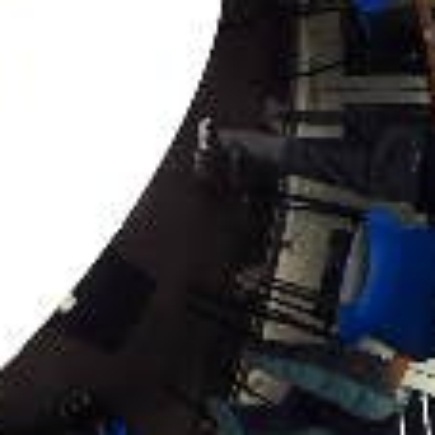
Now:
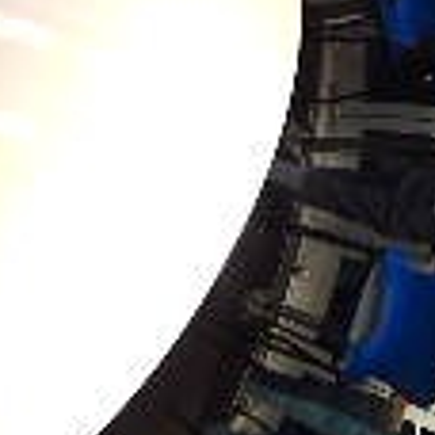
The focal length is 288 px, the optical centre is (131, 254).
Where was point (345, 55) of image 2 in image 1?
[318, 30]
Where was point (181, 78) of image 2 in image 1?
[101, 17]
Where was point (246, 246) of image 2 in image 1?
[231, 221]
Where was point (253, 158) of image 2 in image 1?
[178, 79]
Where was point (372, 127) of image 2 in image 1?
[353, 100]
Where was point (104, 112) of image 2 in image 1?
[41, 39]
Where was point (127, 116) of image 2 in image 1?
[58, 42]
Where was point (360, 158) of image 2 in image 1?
[343, 128]
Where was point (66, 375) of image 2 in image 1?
[19, 240]
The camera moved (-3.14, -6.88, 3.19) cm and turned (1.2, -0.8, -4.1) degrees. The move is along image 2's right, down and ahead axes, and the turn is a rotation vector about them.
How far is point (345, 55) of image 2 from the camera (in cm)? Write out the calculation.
Match in image 1: (318, 30)
Lens distortion: too large to triangulate
Depth ≈ 170.3 cm
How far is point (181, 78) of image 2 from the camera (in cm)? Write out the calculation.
Match in image 1: (101, 17)
Lens distortion: too large to triangulate
Depth ≈ 13.0 cm
